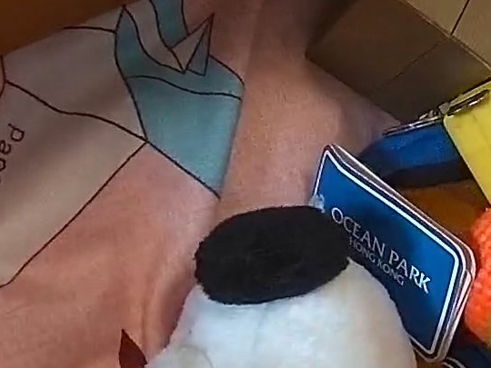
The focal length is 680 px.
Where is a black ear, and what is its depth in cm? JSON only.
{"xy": [270, 253], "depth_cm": 14.2}
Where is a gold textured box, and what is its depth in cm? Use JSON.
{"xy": [436, 11], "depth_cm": 17.1}
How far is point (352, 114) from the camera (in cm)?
21.7
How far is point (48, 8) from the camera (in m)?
0.155
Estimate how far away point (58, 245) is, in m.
0.174
